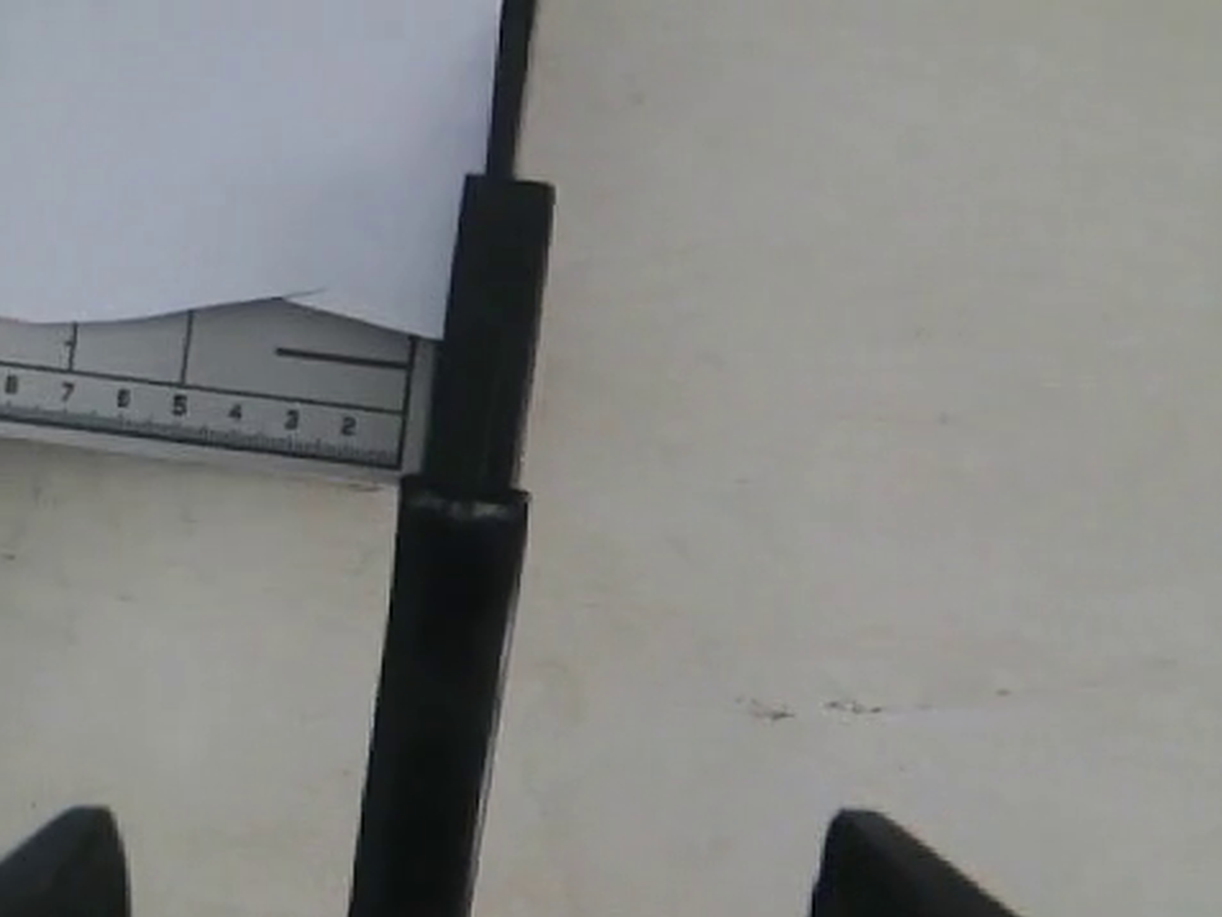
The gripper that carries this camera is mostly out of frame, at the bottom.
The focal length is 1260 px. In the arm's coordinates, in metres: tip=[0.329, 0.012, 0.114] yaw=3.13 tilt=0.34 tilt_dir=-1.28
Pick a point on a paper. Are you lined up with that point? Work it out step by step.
Paper: at (29, 160)
Spot straight below the gripper: (531, 706)
Gap right in the image ≈ -0.089 m
Gap up in the image ≈ 0.099 m
Image right, in the arm's axes = (cos(yaw), sin(yaw)) = (cos(3.13), sin(3.13)) = (-1.000, 0.012)
Image up, in the arm's axes = (-sin(yaw), cos(yaw)) = (-0.012, -1.000)
Move = gap right × image right + gap up × image up = -0.089 × (-1.000, 0.012) + 0.099 × (-0.012, -1.000) = (0.088, -0.100) m
Goal = tip + move = (0.329, 0.012) + (0.088, -0.100) = (0.417, -0.088) m
Distance to move = √(0.088² + (-0.100)²) = 0.133 m
Lined up (within 0.02 m)? 0.133 ≥ 0.02, so no
